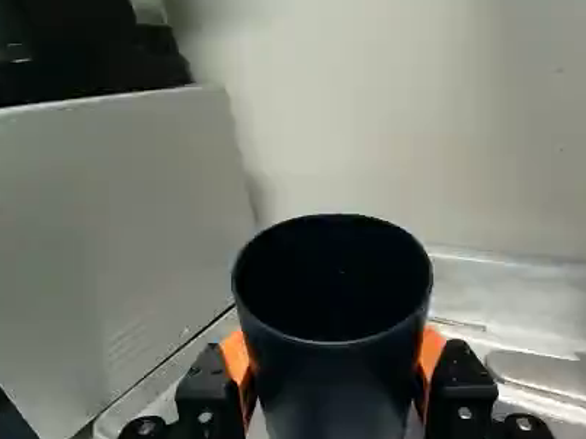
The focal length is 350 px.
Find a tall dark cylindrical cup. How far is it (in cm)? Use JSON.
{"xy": [333, 287], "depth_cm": 17.7}
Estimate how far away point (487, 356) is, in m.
0.410
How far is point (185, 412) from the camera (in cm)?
12.0
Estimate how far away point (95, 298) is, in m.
0.342
